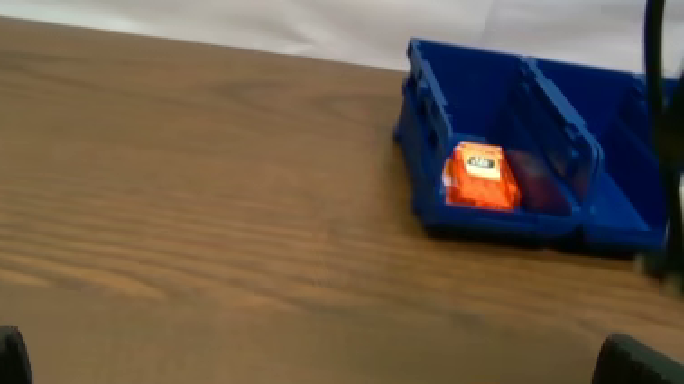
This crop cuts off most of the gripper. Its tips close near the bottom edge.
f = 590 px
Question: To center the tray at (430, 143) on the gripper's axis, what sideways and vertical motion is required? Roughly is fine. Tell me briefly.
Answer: Shift 8 centimeters right and 11 centimeters down.

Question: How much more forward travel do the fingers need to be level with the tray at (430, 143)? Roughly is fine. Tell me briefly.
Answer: 32 centimeters in the pointing direction.

